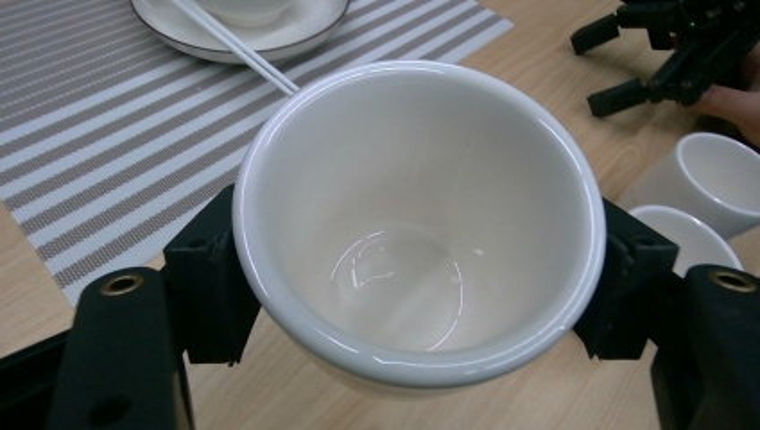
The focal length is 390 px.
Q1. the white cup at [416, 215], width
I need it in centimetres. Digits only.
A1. 7.4

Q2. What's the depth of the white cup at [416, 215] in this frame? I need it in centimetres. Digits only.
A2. 12.9

